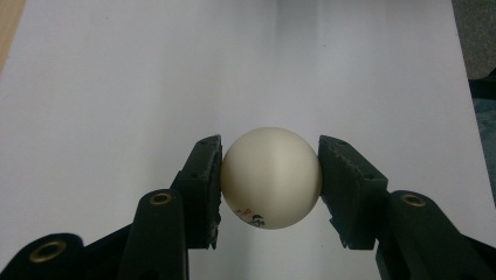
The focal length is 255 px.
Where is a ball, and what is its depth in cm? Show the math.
Pixel: (272, 177)
Edge pixels: (271, 127), (271, 229)
Apparent span = 229 - 127 = 102 px
Physical span ~ 3.4 cm
Distance = focal length * physical span / apparent span = 255 * 3.4 / 102 = 8.5 cm
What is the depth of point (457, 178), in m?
0.20
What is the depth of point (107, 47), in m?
0.30
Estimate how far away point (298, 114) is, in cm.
24.0
